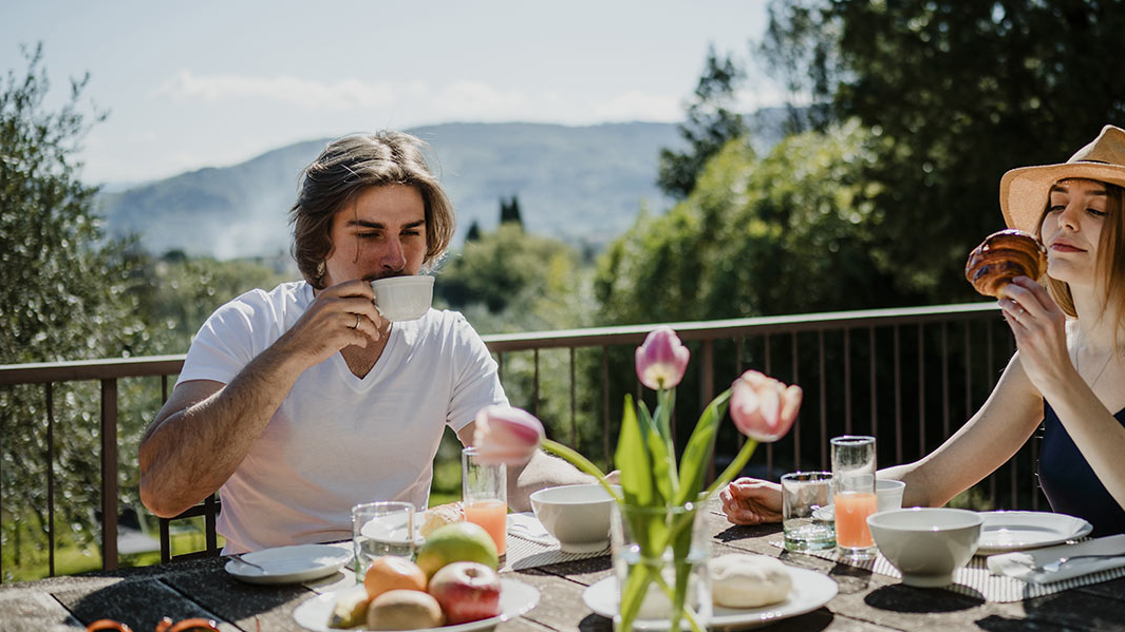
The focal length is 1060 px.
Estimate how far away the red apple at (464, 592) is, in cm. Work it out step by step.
Edges: (428, 591), (501, 591)
Real size: about 7.8 cm
Size in pixels = 501 - 428 = 73 px
Distance = focal length * real size / size in pixels = 1060 * 7.8 / 73 = 113.3 cm
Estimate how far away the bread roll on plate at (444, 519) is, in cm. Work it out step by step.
Edges: (419, 529), (464, 508)
Real size: about 7.1 cm
Size in pixels = sqrt((464 - 419)^2 + (529 - 508)^2) = 50 px
Distance = focal length * real size / size in pixels = 1060 * 7.1 / 50 = 150.5 cm
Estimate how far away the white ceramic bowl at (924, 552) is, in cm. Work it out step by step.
Edges: (867, 522), (982, 522)
Real size: about 14.3 cm
Size in pixels = 982 - 867 = 115 px
Distance = focal length * real size / size in pixels = 1060 * 14.3 / 115 = 131.8 cm
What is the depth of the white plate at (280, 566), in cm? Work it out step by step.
Edges: (225, 570), (353, 557)
Real size: about 17.4 cm
Size in pixels = sqrt((353 - 225)^2 + (570 - 557)^2) = 129 px
Distance = focal length * real size / size in pixels = 1060 * 17.4 / 129 = 143.0 cm
